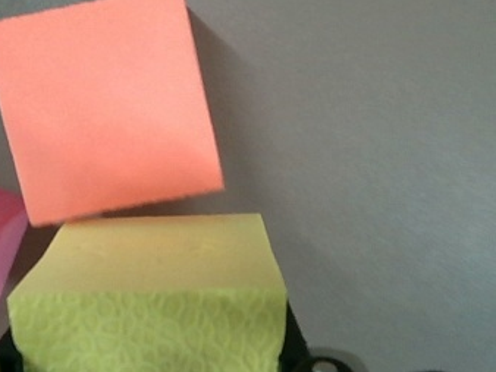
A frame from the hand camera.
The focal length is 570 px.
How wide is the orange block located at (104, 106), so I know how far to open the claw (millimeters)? 60 mm
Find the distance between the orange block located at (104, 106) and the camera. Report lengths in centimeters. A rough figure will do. 17 cm
